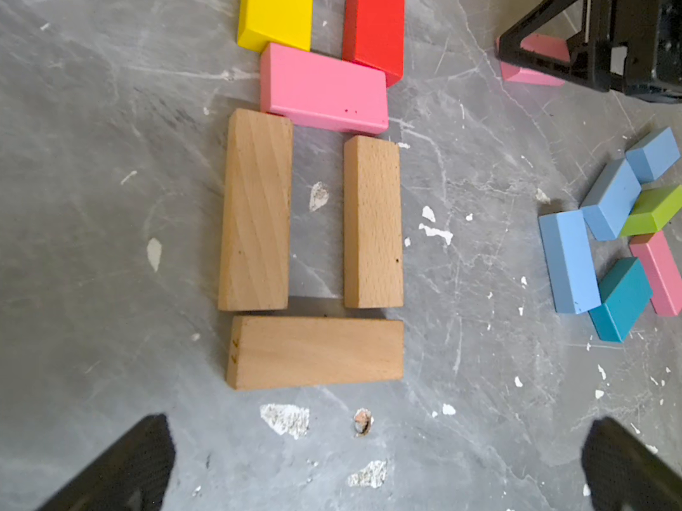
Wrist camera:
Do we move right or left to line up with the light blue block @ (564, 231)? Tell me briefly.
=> From the hand's current position, the light blue block @ (564, 231) is to the right.
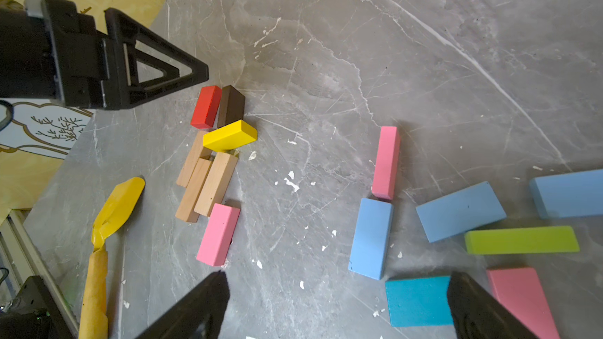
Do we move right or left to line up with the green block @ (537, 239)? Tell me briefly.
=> From the hand's current position, the green block @ (537, 239) is to the right.
